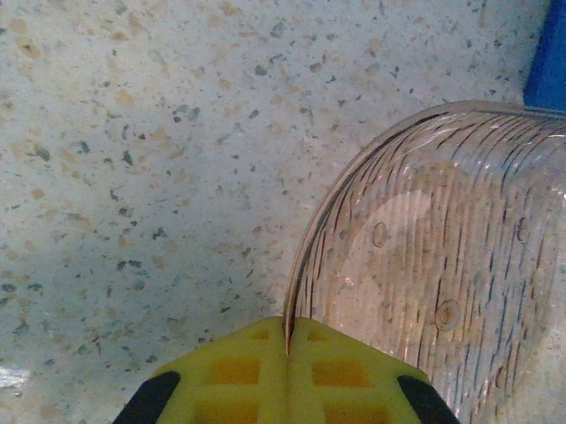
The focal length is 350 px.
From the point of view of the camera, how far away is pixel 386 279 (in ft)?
0.378

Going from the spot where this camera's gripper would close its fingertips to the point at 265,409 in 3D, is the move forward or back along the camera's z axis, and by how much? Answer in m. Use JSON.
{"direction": "back", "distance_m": 0.040}

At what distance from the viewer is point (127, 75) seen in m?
0.079

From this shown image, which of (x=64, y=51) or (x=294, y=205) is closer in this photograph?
(x=64, y=51)

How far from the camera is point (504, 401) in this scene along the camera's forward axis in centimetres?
15.0

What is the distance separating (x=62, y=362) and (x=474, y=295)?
5.40 inches

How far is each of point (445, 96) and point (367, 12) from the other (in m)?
0.038

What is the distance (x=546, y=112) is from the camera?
127 millimetres

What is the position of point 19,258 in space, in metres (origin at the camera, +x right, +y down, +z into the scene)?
(-0.059, 0.010, 0.076)

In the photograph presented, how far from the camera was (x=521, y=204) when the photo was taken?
13.4 centimetres

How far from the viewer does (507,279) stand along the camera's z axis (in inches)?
5.43

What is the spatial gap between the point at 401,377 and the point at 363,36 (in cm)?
8.9

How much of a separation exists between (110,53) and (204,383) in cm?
7.3

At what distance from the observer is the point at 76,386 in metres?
0.085

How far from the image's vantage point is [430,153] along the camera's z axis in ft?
0.374

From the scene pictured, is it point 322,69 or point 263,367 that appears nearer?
point 263,367

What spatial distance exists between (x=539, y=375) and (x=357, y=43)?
0.549ft

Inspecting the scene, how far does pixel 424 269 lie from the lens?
0.396 ft

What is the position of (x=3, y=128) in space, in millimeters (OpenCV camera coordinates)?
(-59, -18, 72)

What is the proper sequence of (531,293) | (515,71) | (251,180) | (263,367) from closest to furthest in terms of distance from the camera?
1. (263,367)
2. (251,180)
3. (515,71)
4. (531,293)

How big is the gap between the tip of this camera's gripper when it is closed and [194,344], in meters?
0.026

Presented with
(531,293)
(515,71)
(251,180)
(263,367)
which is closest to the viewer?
(263,367)

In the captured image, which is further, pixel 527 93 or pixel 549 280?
pixel 549 280

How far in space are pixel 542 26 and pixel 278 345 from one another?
5.69 inches

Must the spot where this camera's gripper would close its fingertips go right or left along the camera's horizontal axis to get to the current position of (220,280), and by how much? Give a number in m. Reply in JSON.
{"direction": "left", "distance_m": 0.018}

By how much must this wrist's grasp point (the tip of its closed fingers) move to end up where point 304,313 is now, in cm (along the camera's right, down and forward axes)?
(0.5, -0.3, 1.2)

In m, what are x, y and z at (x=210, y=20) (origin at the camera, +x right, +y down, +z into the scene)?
(-0.018, -0.047, 0.084)
